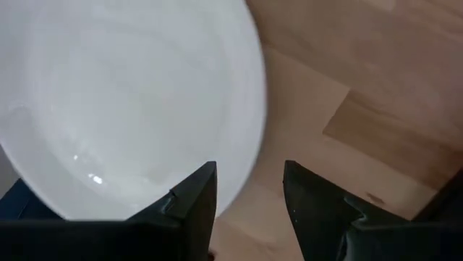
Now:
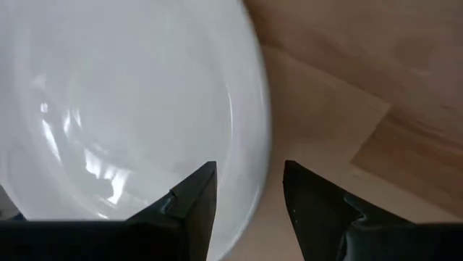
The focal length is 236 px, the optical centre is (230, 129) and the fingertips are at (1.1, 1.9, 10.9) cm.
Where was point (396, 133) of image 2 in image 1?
[354, 110]
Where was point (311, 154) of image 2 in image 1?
[291, 126]
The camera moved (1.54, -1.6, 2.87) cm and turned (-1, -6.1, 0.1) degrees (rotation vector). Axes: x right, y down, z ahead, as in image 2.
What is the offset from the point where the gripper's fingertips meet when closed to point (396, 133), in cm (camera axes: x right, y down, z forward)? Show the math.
Same point in image 1: (354, 110)
Lens distortion: small
Corrected for the turn = (354, 110) rotated by (1, 6.1, -0.1) degrees = (388, 104)
Disparity in y = 104 − 133 = -29 px
Pixels from centre = 104 − 129 = -25 px
Depth = (focal length × move down − pixels from centre × move ahead) ÷ disparity = (236 × (-1.6) − (-25) × 2.87) ÷ (-29) = (-377.6 − (-71.75)) ÷ (-29) = -305.85 ÷ (-29) = 10.5 cm
Right of the camera = (x − centre x) × depth ÷ focal length = (396 − 230) × 10.5 ÷ 236 = 7.4 cm
Down from the camera = (y − centre y) × depth ÷ focal length = (133 − 129) × 10.5 ÷ 236 = 0.2 cm
Offset = (right, down, depth) − fingertips = (7.4, 0.2, 10.5) − (1.1, 1.9, 10.9) = (6.3, -1.7, -0.4) cm
Between the fingers? no
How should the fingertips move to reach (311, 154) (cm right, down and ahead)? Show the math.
Same point in image 1: (291, 126)
Lens distortion: small
Corrected for the turn = (291, 126) rotated by (1, 6.1, -0.1) degrees = (319, 122)
Disparity in y = 122 − 154 = -32 px
Pixels from centre = 122 − 129 = -7 px
Depth = (focal length × move down − pixels from centre × move ahead) ÷ disparity = (236 × (-1.6) − (-7) × 2.87) ÷ (-32) = (-377.6 − (-20.09)) ÷ (-32) = -357.51 ÷ (-32) = 11.2 cm
Right of the camera = (x − centre x) × depth ÷ focal length = (311 − 230) × 11.2 ÷ 236 = 3.8 cm
Down from the camera = (y − centre y) × depth ÷ focal length = (154 − 129) × 11.2 ÷ 236 = 1.2 cm
Offset = (right, down, depth) − fingertips = (3.8, 1.2, 11.2) − (1.1, 1.9, 10.9) = (2.7, -0.7, 0.3) cm
Between the fingers? maybe
